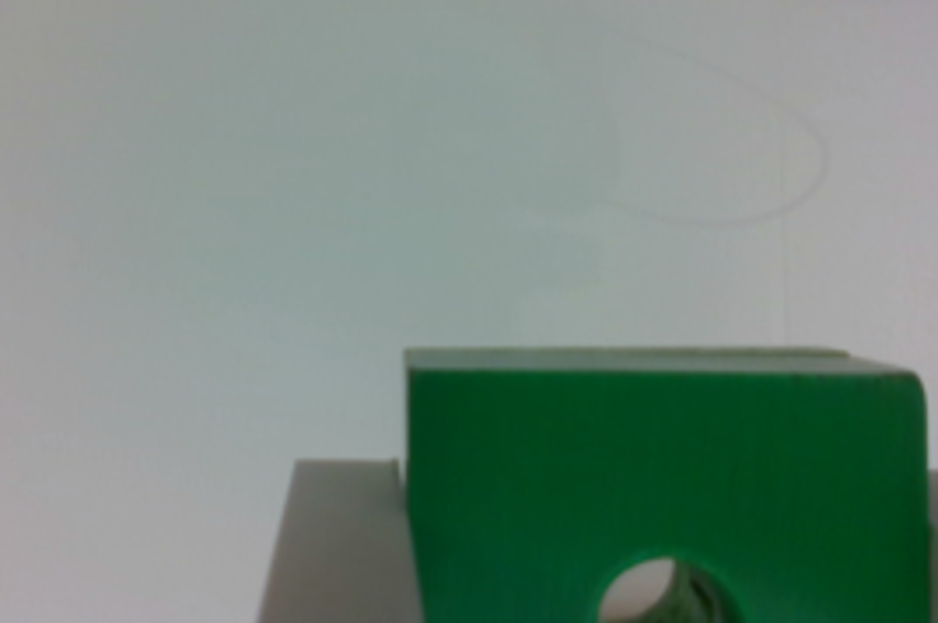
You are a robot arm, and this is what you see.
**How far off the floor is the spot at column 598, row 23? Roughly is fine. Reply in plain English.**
It's 0 centimetres up.

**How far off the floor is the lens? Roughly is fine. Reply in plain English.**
It's 37 centimetres up.

